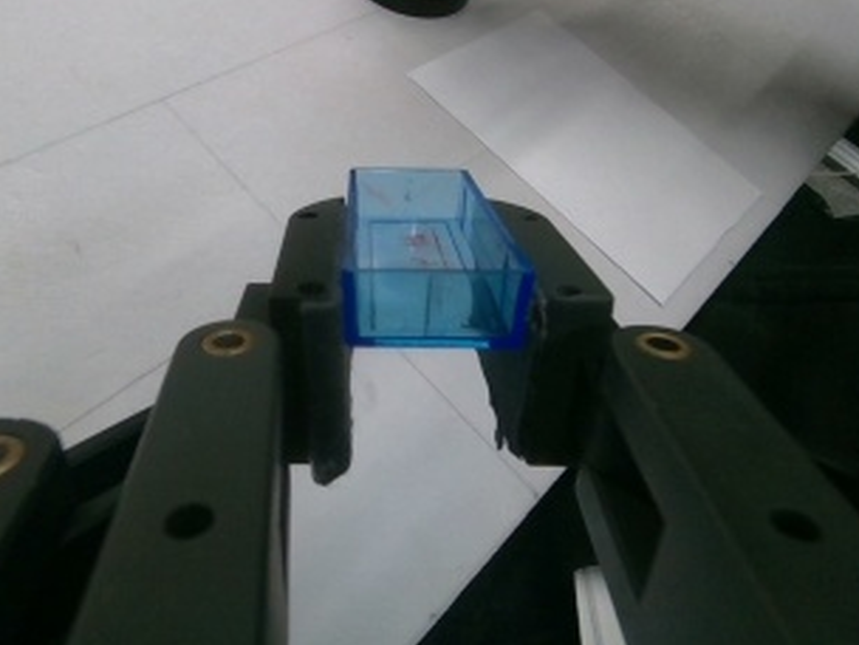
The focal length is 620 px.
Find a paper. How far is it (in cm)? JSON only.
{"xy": [642, 188], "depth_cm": 27.8}
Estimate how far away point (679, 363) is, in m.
0.08
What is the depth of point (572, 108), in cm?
29.4
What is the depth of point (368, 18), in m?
0.29
